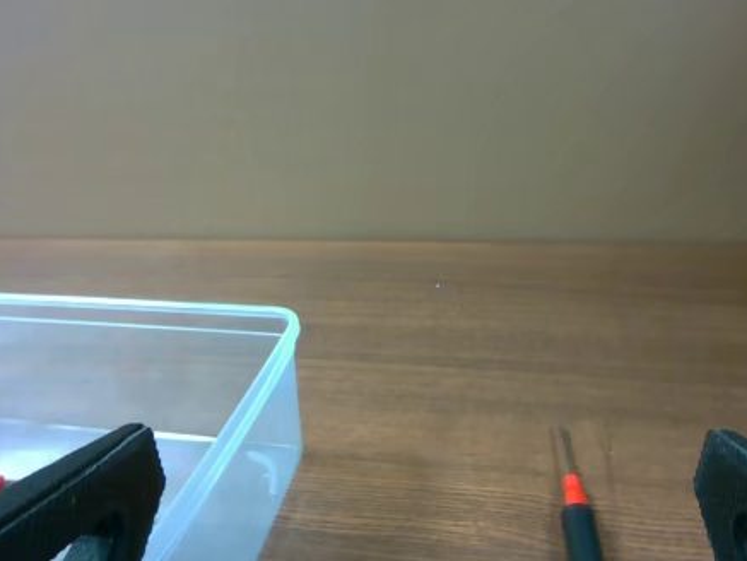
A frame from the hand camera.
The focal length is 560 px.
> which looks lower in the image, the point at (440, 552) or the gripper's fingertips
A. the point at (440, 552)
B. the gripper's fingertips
A. the point at (440, 552)
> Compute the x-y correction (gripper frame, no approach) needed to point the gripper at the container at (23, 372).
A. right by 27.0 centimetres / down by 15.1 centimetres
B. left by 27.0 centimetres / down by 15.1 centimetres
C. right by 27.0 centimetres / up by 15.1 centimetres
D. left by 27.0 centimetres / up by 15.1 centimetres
B. left by 27.0 centimetres / down by 15.1 centimetres
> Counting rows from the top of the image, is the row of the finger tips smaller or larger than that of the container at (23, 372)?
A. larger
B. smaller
A. larger
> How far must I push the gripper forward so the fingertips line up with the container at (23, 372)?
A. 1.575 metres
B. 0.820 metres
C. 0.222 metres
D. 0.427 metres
C. 0.222 metres
